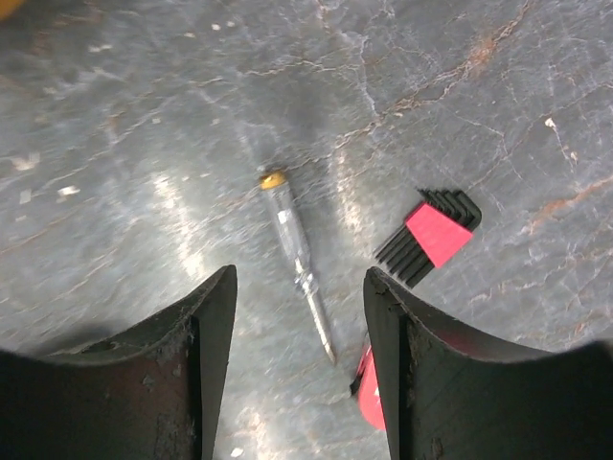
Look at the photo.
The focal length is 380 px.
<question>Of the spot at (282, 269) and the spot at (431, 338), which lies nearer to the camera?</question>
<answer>spot at (431, 338)</answer>
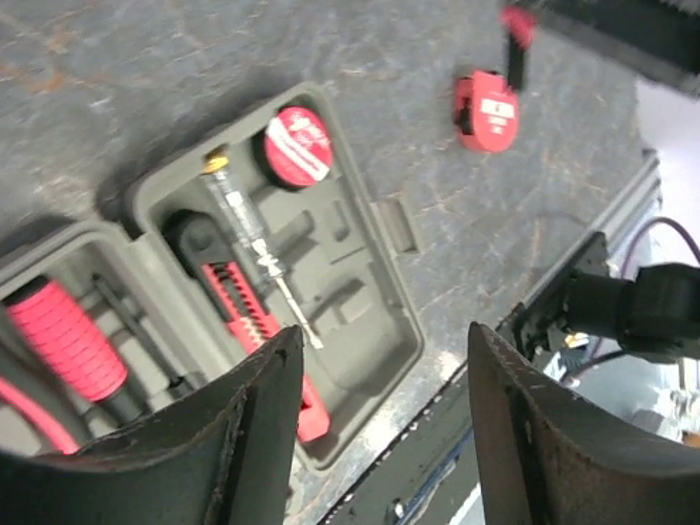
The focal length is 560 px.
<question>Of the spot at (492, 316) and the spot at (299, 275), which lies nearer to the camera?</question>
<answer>spot at (299, 275)</answer>
